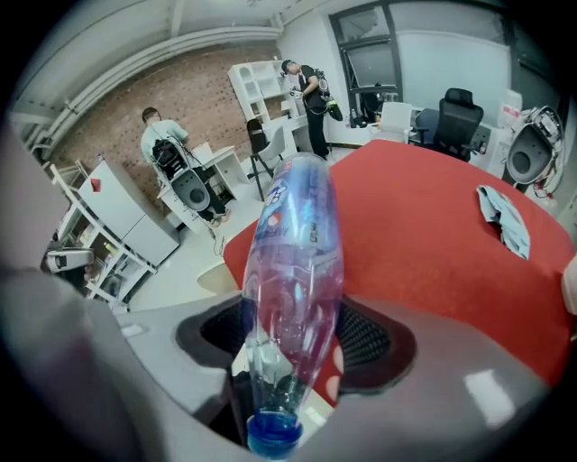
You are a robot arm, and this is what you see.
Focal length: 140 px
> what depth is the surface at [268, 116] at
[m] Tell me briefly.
1.96 m, roughly.
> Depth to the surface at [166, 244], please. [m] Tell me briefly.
1.51 m or so.
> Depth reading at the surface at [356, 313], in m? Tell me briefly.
0.06 m.
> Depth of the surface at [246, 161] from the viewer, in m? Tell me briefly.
I'd estimate 2.38 m.
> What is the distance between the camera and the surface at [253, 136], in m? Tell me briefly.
Roughly 2.07 m from the viewpoint.
